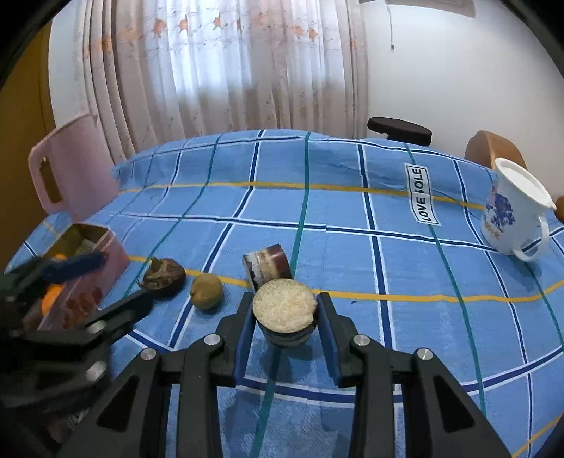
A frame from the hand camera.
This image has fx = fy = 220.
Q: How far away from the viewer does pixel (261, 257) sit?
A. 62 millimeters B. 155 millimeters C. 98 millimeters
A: B.
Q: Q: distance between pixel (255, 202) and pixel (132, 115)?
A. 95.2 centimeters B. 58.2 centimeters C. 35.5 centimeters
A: A.
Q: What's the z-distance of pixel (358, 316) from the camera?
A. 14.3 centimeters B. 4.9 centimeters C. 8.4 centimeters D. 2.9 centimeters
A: A.
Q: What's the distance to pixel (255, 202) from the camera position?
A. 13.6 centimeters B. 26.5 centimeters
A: B.
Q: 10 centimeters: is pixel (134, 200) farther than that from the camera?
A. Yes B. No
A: A.
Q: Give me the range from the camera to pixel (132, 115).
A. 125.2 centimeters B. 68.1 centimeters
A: B.
